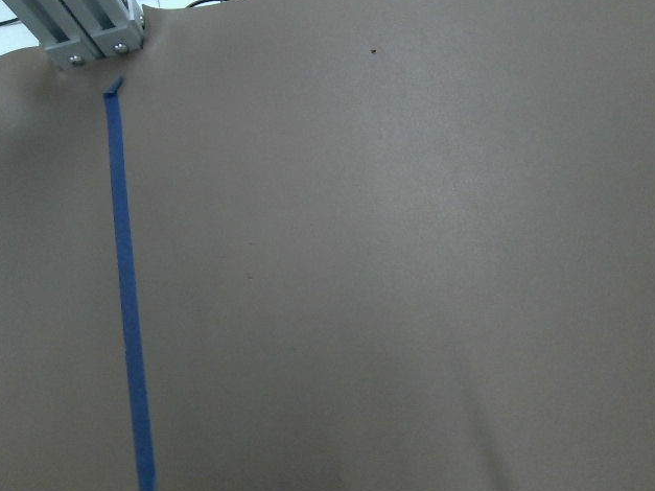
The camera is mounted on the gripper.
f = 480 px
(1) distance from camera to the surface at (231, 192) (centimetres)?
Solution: 30.7 centimetres
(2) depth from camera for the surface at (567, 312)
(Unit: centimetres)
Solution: 27.4 centimetres
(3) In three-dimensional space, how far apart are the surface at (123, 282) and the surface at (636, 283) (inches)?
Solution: 11.9 inches
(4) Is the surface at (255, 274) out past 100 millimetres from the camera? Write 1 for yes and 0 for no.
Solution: 1
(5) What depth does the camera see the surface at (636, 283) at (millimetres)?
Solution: 277 millimetres
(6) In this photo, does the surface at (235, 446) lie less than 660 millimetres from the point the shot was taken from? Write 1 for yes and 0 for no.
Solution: 1
